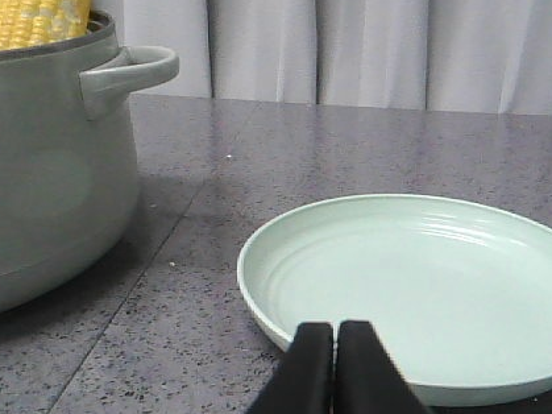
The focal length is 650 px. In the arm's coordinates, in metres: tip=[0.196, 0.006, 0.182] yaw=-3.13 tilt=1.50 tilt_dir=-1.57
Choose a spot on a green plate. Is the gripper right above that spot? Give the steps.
Green plate: pixel (444, 294)
Where the gripper would land: below the image
Error right in the image ≈ 0.070 m
Error up in the image ≈ 0.211 m
Image right, in the arm's axes = (cos(yaw), sin(yaw)) = (cos(-3.13), sin(-3.13)) = (-1.000, -0.012)
Image up, in the arm's axes = (-sin(yaw), cos(yaw)) = (0.012, -1.000)
Move = error right * image right + error up * image up = 0.070 * (-1.000, -0.012) + 0.211 * (0.012, -1.000) = (-0.067, -0.212) m
New position = tip + move = (0.196, 0.006) + (-0.067, -0.212) = (0.129, -0.206) m
Distance to move = sqrt((-0.067)^2 + (-0.212)^2) = 0.222 m
Lined up (within 0.02 m)? 0.222 >= 0.02, so no
